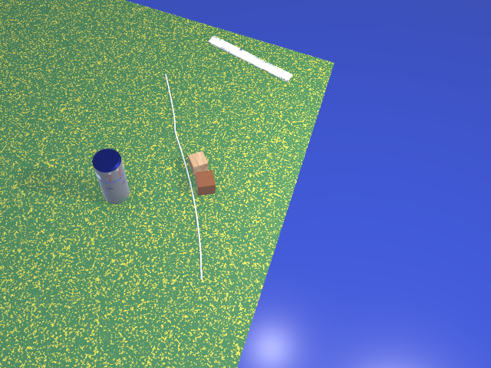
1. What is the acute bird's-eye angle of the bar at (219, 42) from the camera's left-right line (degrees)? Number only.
31
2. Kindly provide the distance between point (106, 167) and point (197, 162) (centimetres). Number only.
20.9
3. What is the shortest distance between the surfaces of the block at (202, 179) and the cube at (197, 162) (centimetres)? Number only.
1.5
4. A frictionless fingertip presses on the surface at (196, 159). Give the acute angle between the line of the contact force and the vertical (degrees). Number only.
0
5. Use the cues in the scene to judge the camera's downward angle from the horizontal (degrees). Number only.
60
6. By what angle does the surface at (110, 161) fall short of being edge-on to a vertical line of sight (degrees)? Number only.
90
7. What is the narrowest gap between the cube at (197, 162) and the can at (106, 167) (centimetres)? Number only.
13.8
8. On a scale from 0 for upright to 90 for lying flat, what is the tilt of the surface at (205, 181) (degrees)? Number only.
90
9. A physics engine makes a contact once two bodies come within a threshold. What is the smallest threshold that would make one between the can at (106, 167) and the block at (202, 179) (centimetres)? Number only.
13.9
